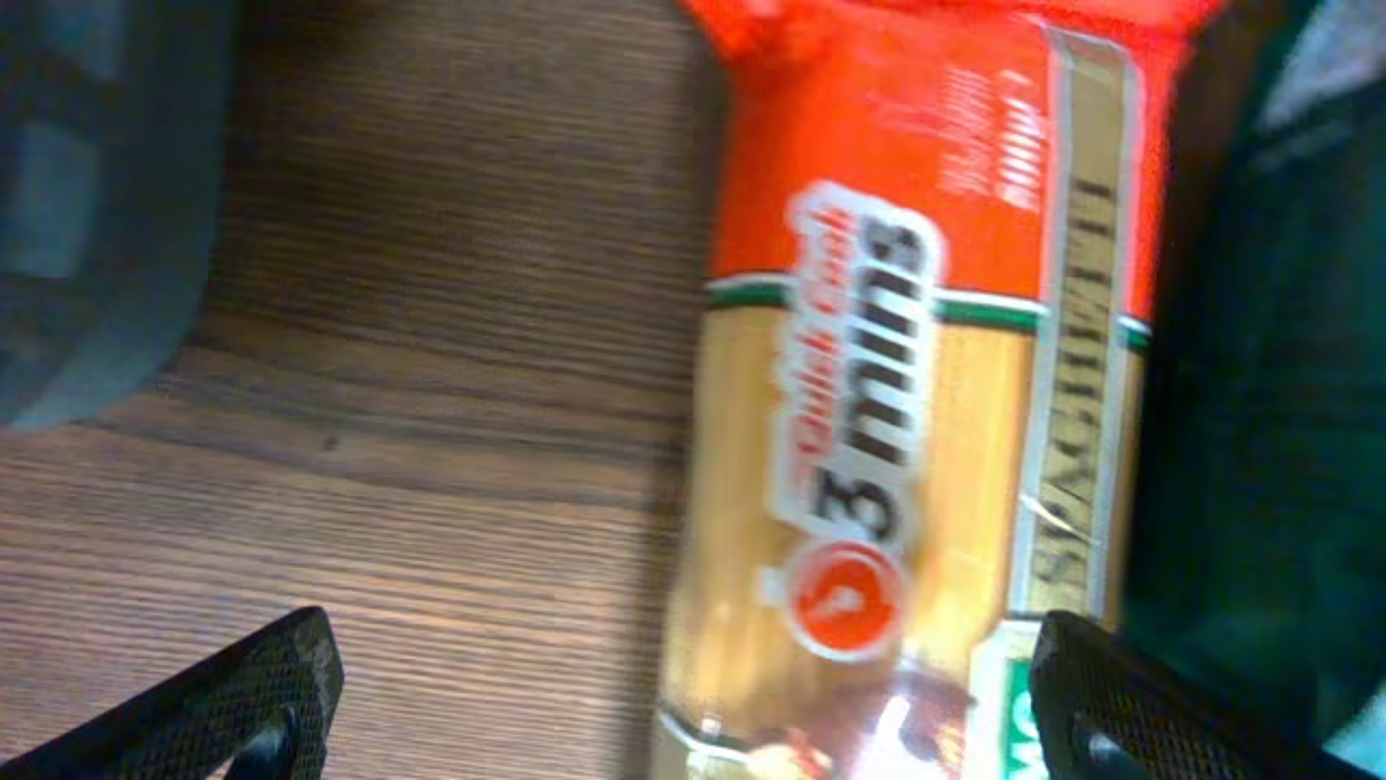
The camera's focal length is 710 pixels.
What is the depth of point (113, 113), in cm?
11.0
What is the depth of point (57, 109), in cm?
9.9
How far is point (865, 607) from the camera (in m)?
0.113
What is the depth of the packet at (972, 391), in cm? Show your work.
Physical size ≈ 7.7 cm
Opposite edges: (700, 379), (1137, 399)
Size in pixels = sqrt((1137 - 700)^2 + (399 - 379)^2) = 437 px
Distance = focal length * physical size / size in pixels = 710 * 7.7 / 437 = 12.5 cm
